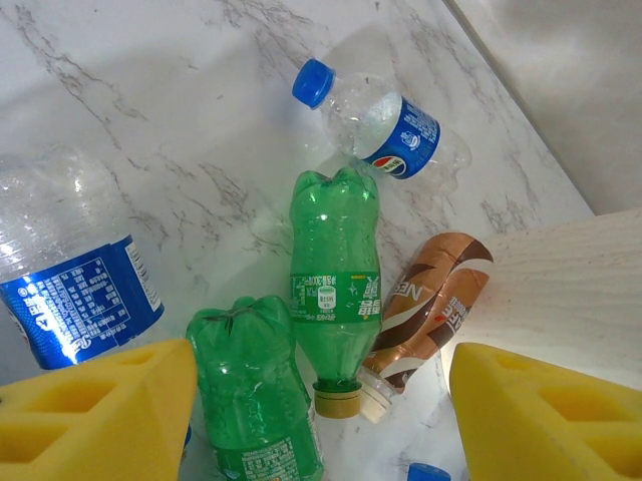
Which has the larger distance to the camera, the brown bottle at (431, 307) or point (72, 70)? The brown bottle at (431, 307).
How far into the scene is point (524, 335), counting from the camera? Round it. 30 cm.
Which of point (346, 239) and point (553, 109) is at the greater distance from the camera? Point (553, 109).
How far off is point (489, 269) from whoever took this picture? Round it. 32 cm.
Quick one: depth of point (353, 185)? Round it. 26 cm.
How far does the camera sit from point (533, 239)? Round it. 35 cm.
